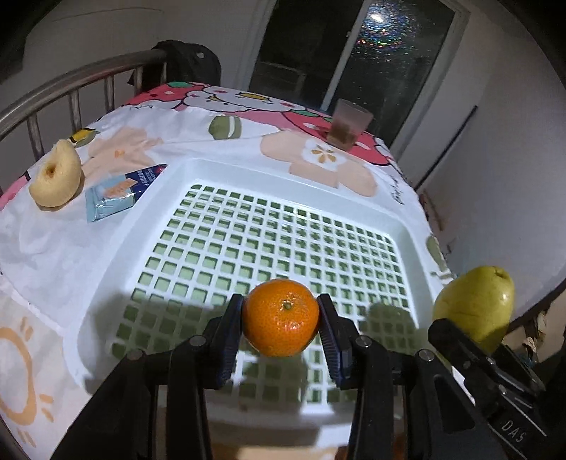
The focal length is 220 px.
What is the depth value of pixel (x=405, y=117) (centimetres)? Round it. Maybe 147 centimetres.
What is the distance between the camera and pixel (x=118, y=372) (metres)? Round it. Roughly 0.05 metres from the viewpoint.
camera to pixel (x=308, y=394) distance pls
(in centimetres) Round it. Approximately 13 centimetres.
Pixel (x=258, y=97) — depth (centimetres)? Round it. Pixel (x=258, y=97) sits about 59 centimetres away.
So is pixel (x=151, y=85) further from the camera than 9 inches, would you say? yes
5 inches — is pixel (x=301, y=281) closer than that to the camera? no
